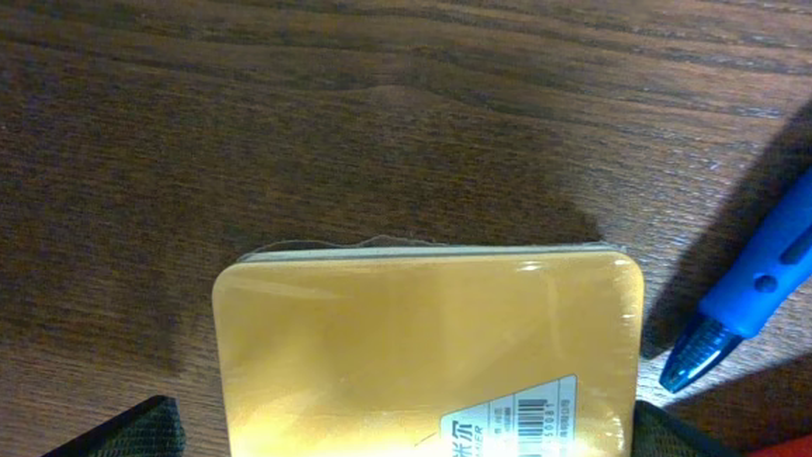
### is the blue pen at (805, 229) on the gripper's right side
Yes

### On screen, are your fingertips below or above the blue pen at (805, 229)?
Below

